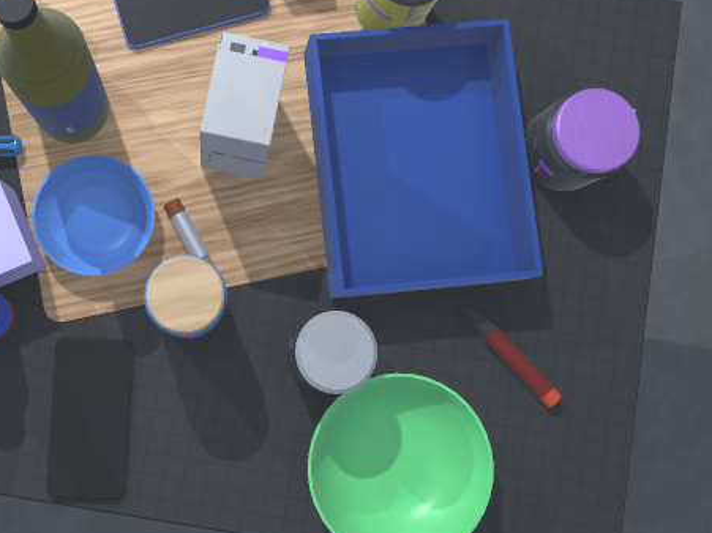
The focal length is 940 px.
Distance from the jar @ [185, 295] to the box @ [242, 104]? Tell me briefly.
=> That's roughly 6.7 inches.
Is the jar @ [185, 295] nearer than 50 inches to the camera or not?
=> Yes.
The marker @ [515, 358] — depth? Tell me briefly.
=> Close to 38.1 inches.
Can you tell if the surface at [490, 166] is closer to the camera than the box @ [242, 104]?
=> No.
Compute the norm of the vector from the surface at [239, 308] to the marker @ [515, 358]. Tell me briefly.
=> I get 11.0 inches.
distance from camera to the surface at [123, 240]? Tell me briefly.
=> It's 36.5 inches away.
